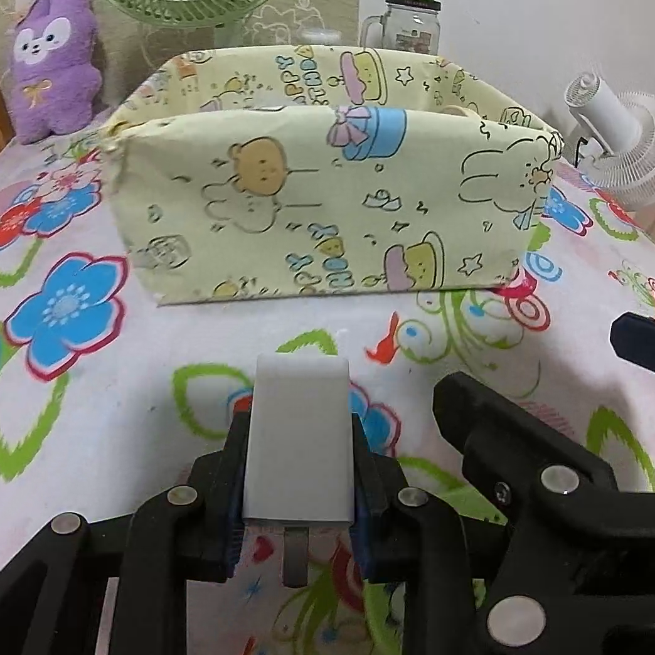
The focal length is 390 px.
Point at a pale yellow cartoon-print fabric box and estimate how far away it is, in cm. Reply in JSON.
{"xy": [332, 199], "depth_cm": 14.4}
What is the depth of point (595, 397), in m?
0.153
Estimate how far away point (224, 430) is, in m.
0.152
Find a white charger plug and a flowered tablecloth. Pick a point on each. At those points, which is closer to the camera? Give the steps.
White charger plug: at (298, 431), depth: about 9.1 cm
Flowered tablecloth: at (100, 418), depth: about 15.4 cm
Compare the depths: 9.1 < 15.4
Closer to the camera: white charger plug
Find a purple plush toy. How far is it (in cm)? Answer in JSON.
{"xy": [53, 61], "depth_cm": 32.5}
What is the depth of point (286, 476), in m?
0.084
